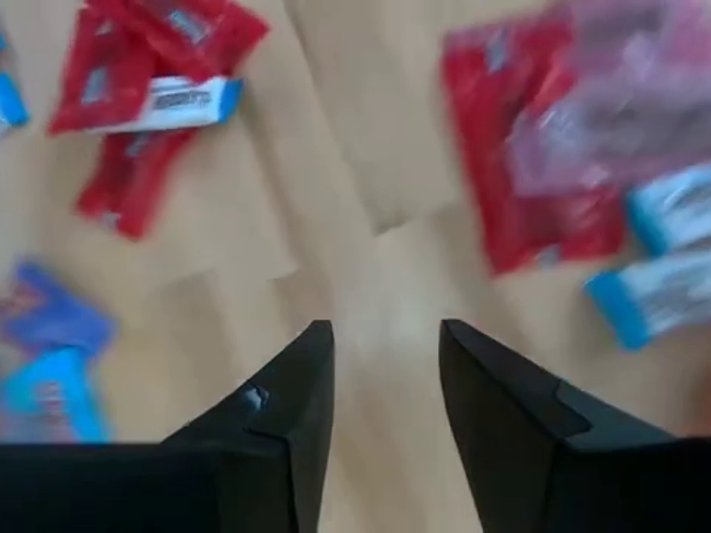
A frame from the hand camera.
Find the gripper displacement, left-right and up-down in the camera view, that aligns it with the red candy packet located at <202, 34>. 9.4 centimetres to the left, then 8.1 centimetres up
How far does the TCP still need to travel forward to reach the level of the red candy packet located at <202, 34>? 19.5 centimetres
